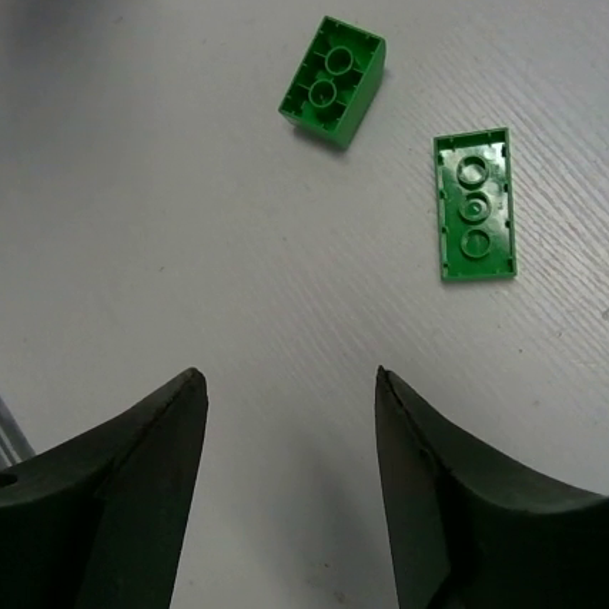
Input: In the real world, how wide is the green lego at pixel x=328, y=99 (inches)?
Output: 1.5 in.
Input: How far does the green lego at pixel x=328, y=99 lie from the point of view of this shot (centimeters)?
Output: 26.4 cm.
